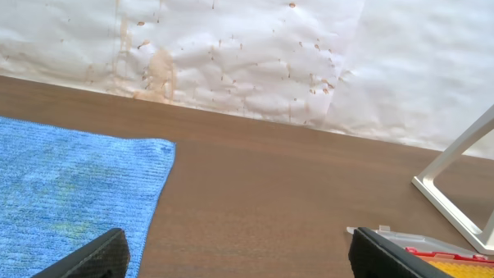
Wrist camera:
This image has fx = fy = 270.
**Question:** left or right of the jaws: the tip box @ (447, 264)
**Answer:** I'd say right.

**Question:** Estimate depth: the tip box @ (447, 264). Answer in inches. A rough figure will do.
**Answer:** 10 inches, roughly.

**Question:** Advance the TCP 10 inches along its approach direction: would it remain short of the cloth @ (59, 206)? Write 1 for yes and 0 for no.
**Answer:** 0

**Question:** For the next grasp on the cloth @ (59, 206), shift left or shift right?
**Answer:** Left, that's it.

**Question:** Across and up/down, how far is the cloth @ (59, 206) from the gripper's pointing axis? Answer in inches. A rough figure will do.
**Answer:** Move the gripper 8 inches left and 5 inches down.

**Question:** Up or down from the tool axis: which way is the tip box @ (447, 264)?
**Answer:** Move down.

